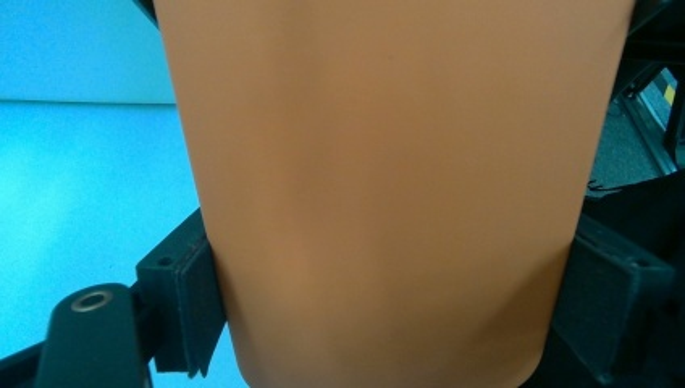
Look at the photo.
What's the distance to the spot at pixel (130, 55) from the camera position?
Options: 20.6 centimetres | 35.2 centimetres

20.6 centimetres

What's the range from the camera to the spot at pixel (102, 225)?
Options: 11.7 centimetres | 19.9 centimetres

19.9 centimetres

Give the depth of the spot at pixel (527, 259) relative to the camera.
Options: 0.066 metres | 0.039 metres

0.066 metres

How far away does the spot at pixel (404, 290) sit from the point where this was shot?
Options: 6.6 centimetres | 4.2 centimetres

6.6 centimetres

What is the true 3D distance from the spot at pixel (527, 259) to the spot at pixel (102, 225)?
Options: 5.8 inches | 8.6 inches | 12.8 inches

8.6 inches

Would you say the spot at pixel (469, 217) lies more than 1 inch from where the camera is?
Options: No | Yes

Yes

